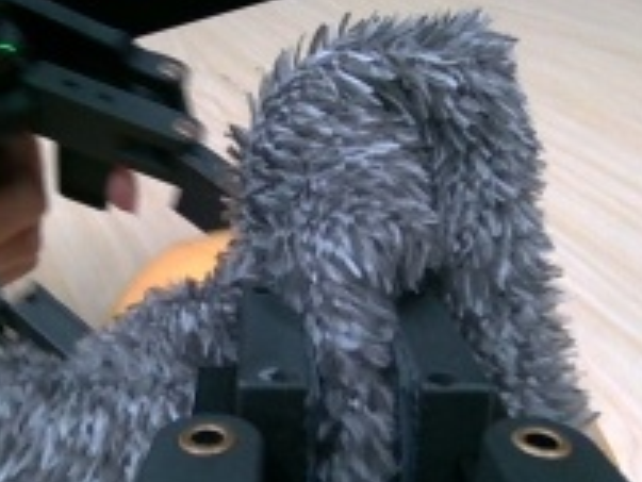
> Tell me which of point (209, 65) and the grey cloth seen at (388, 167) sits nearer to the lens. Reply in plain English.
Closer: the grey cloth seen at (388, 167)
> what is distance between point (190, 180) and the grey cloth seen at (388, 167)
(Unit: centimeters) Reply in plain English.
They're about 11.0 cm apart.
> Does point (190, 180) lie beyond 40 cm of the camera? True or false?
false
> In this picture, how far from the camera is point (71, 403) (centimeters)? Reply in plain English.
The camera is 8.2 cm from point (71, 403).
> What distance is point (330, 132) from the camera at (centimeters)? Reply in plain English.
8.7 cm or so.
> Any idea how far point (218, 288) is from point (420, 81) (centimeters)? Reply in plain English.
I get 3.8 cm.
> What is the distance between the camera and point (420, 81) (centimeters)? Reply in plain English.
It's about 9.1 cm away.
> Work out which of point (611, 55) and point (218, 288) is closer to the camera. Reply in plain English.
Closer: point (218, 288)
